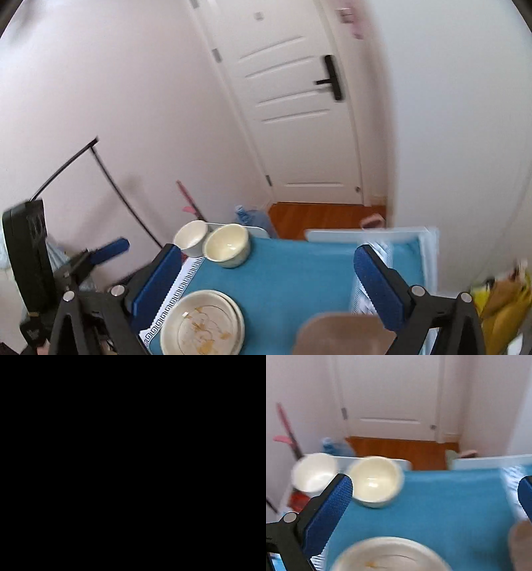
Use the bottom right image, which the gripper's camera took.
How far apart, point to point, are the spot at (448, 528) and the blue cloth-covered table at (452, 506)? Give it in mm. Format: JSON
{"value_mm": 49}

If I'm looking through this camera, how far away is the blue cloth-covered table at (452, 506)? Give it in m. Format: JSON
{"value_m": 0.372}

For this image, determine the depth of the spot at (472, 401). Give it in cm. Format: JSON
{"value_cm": 100.4}

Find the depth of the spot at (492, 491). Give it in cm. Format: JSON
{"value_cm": 38.5}

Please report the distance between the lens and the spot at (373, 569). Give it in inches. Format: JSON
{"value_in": 11.3}

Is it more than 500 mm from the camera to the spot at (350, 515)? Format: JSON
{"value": false}

